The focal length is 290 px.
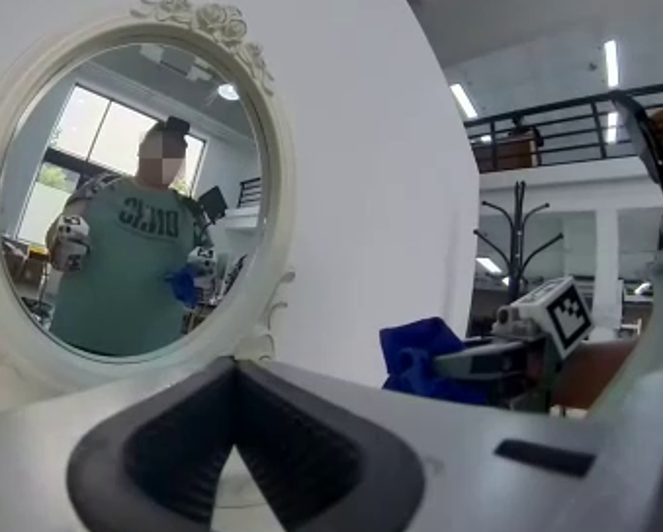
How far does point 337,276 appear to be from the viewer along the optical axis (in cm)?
71.7

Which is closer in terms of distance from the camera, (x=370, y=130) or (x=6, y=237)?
(x=6, y=237)

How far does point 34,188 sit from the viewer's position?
258 mm

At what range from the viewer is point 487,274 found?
531.9cm

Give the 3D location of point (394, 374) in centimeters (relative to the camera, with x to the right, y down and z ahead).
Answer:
(6.9, 11.6, 32.8)

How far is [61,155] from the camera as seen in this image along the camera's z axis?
0.282 metres

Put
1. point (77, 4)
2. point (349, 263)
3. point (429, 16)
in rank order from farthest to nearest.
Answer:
point (429, 16) → point (349, 263) → point (77, 4)

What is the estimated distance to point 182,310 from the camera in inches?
18.42

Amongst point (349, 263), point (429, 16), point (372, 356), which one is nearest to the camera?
point (349, 263)

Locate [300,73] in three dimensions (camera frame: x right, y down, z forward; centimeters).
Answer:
(-4.8, -42.8, 58.1)

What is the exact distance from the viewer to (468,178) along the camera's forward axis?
1.653m

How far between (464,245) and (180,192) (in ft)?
4.792

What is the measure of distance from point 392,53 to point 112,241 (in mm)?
1096

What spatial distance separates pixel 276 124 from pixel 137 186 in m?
0.297

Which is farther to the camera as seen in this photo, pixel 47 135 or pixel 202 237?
pixel 202 237

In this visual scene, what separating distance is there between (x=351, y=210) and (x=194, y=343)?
476mm

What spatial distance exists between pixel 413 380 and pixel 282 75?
1.935ft

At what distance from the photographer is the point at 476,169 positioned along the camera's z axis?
183.6cm

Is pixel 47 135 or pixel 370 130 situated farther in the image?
pixel 370 130

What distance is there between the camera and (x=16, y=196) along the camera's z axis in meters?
0.237

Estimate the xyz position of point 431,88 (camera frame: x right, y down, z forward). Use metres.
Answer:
(0.499, -0.775, 1.247)

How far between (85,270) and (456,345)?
49.4 centimetres

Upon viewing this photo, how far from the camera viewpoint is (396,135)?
92.9 cm
